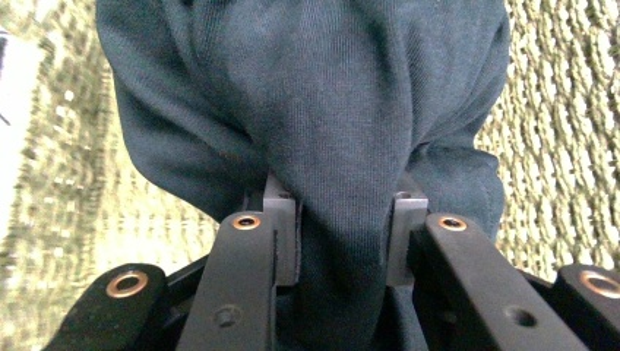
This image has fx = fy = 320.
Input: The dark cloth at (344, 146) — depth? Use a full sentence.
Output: The camera's distance to the dark cloth at (344, 146) comes out to 8.0 centimeters.
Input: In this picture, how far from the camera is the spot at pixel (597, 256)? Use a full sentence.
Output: The photo places the spot at pixel (597, 256) at a depth of 14.8 centimeters.
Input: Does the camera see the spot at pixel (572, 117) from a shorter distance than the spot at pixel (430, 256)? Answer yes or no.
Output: no
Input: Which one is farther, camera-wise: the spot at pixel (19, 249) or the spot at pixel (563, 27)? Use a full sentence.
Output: Looking at the spot at pixel (19, 249) and the spot at pixel (563, 27), the one further back is the spot at pixel (563, 27).
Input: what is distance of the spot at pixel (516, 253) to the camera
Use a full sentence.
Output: The camera's distance to the spot at pixel (516, 253) comes out to 19.0 centimeters.
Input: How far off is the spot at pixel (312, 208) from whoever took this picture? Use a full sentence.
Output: The spot at pixel (312, 208) lies at roughly 8.2 centimeters from the camera.
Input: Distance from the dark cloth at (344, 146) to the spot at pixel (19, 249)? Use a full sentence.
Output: The dark cloth at (344, 146) lies at a distance from the spot at pixel (19, 249) of about 13.5 centimeters.
